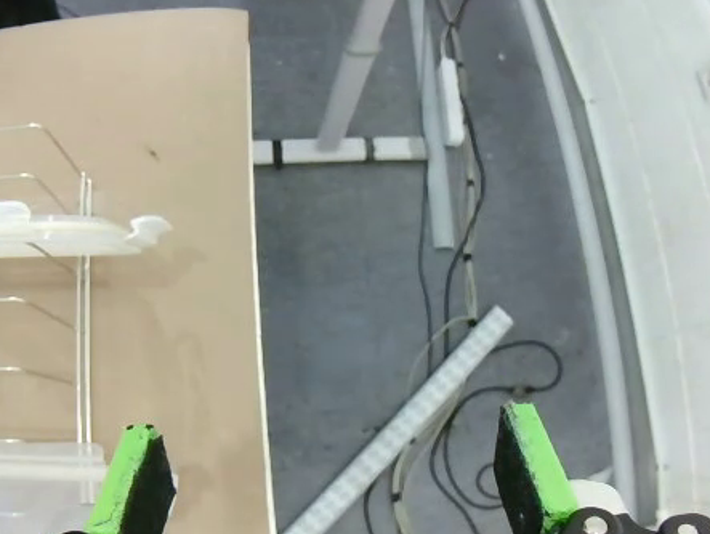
### What is the depth value of the floor @ (379, 273), in m?
1.38

### How far is point (60, 116) from where the picture was taken, in m?
0.41

### Looking at this photo, what's the depth of point (643, 149), in m?
1.34

### Need depth of point (387, 198) from the camera. Report lengths in m.
1.43

### Which is nearer to us in this shot, point (651, 26) or point (60, 228)?
point (60, 228)

